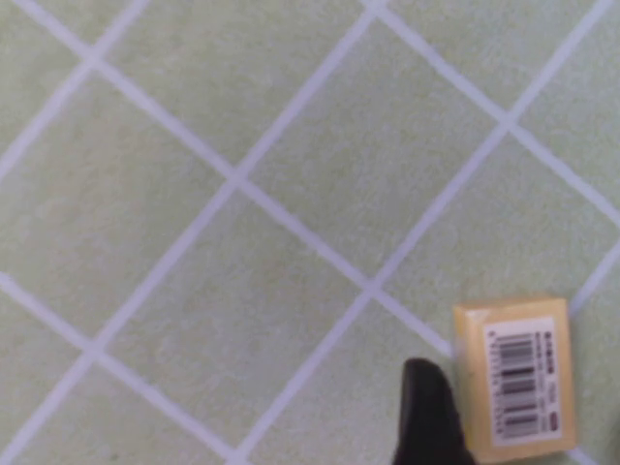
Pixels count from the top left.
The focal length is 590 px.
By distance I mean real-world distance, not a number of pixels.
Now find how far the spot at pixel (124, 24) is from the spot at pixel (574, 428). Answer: About 133 millimeters, straight-line.
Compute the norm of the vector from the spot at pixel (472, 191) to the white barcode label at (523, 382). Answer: Somewhere around 45 millimeters.
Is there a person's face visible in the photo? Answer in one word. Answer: No
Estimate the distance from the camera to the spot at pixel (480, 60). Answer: About 138 millimeters.
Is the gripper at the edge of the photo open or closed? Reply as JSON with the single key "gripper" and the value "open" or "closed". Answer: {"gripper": "open"}
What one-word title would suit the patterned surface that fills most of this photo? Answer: Tiles
